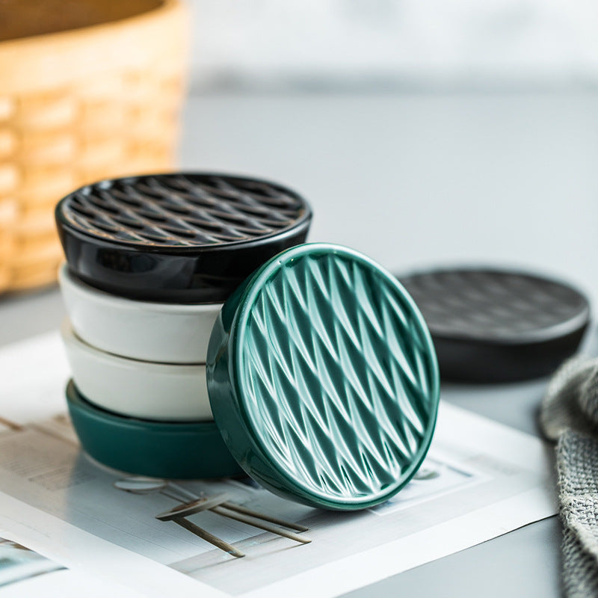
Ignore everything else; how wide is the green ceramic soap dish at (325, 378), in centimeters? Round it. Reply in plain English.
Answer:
For the green ceramic soap dish at (325, 378), the width is 11 centimeters.
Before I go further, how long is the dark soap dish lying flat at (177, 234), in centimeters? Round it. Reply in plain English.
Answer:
Based on the photo, the length of the dark soap dish lying flat at (177, 234) is estimated at 10 centimeters.
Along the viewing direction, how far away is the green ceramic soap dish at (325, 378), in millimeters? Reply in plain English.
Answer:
The green ceramic soap dish at (325, 378) is at a depth of 615 millimeters.
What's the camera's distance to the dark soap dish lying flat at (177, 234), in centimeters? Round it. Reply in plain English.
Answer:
From the lens, the dark soap dish lying flat at (177, 234) is about 61 centimeters away.
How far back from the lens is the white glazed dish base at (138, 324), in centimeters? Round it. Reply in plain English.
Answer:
The white glazed dish base at (138, 324) sits 61 centimeters from the camera.
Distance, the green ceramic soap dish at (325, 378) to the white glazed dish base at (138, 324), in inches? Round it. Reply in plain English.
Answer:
A string stretched from the green ceramic soap dish at (325, 378) to the white glazed dish base at (138, 324) would measure 3 inches.
